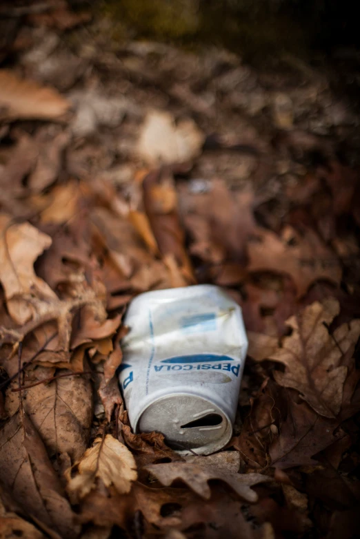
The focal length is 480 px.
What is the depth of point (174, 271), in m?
0.37
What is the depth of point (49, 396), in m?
0.29
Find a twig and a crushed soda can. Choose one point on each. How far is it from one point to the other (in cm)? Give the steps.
Twig: at (49, 380), depth ≈ 29.5 cm
Crushed soda can: at (184, 365), depth ≈ 29.5 cm
Gap across the image ≈ 8.4 cm
Depth gap = 29.5 - 29.5 = 0.0 cm
Distance = √(gap across the image² + depth gap²) = √(8.4² + 0.0²) = 8.4 cm
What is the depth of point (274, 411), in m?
0.29
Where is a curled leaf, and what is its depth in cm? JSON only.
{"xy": [103, 468], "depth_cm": 25.5}
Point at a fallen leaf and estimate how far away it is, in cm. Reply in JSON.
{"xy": [203, 476], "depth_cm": 24.9}
